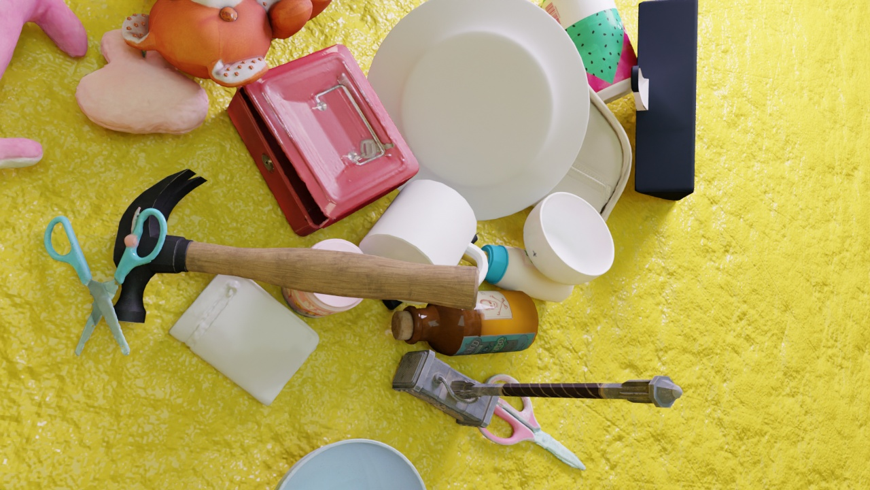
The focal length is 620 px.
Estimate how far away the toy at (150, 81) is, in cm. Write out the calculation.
Opposite edges: (100, 47), (206, 114)
Actual size parallel to the image plane ≈ 11.3 cm
Size in pixels = √((206 - 100)² + (114 - 47)²) = 125 px
Depth = focal length × actual size / size in pixels = 620 × 11.3 / 125 = 56.0 cm
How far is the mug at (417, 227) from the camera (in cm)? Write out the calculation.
Opposite edges: (362, 239), (475, 238)
Actual size parallel to the image plane ≈ 11.4 cm
Size in pixels = √((475 - 362)² + (239 - 238)²) = 113 px
Depth = focal length × actual size / size in pixels = 620 × 11.4 / 113 = 62.5 cm
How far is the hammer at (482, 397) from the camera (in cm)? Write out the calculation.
Opposite edges: (394, 375), (671, 406)
Actual size parallel to the image plane ≈ 23.5 cm
Size in pixels = √((671 - 394)² + (406 - 375)²) = 279 px
Depth = focal length × actual size / size in pixels = 620 × 23.5 / 279 = 52.2 cm
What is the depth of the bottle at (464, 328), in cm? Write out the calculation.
Opposite edges: (391, 329), (538, 317)
Actual size parallel to the image plane ≈ 15.6 cm
Size in pixels = √((538 - 391)² + (329 - 317)²) = 147 px
Depth = focal length × actual size / size in pixels = 620 × 15.6 / 147 = 65.8 cm
